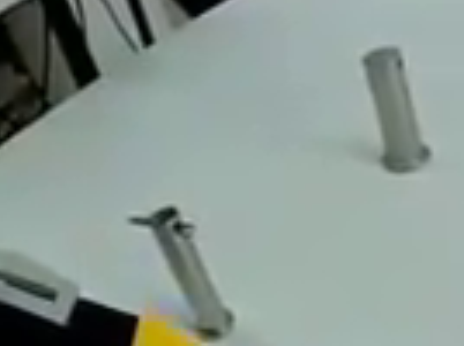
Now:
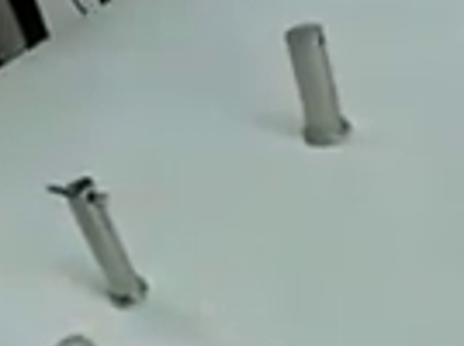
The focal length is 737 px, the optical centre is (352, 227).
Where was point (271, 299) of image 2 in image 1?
[367, 325]
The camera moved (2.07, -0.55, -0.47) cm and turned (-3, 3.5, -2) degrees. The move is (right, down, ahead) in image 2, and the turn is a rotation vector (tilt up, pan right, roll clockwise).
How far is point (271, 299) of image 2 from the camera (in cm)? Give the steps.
Match in image 1: (367, 325)
Lens distortion: small
With the camera's turn undone = (367, 325) rotated by (3, -3.5, 2) degrees = (319, 286)
Disparity in x = 319 − 271 = 48 px
Pixels from centre = 319 − 352 = -33 px
Depth = (focal length × move right − pixels from centre × move ahead) / disparity = (737 × 2.07 − (-33) × (-0.47)) / 48 = (1525.59 − 15.51) / 48 = 1510.08 / 48 = 31.5 cm
